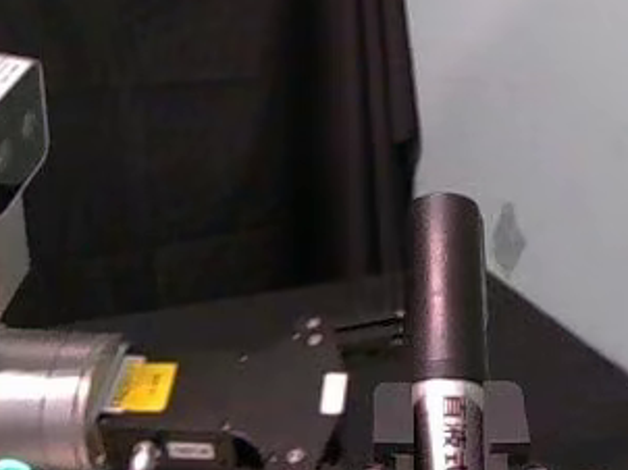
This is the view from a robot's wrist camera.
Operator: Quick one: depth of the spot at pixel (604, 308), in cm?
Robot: That's 61.7 cm.
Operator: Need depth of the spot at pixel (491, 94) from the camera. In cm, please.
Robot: It's 74.9 cm away.
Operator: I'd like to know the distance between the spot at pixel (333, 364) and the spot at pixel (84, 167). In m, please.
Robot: My estimate is 0.620 m.
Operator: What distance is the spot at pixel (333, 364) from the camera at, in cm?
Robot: The spot at pixel (333, 364) sits about 35.5 cm away.
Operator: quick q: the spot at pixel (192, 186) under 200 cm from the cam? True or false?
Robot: True
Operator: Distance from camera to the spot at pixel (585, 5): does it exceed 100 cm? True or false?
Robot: False
